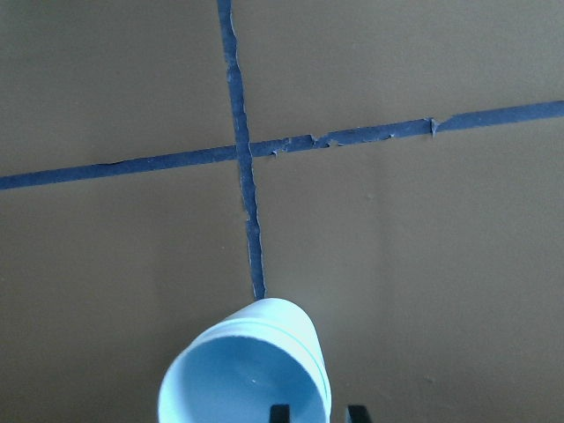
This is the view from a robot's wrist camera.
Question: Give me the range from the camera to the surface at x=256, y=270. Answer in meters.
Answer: 0.283 m.

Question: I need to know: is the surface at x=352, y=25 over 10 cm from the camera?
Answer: Yes.

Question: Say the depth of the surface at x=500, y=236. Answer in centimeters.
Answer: 26.1 cm.

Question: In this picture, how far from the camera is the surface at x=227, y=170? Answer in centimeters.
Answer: 28.3 cm.

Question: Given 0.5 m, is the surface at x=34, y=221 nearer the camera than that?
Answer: Yes.

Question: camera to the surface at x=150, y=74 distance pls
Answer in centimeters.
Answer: 28.8 cm.

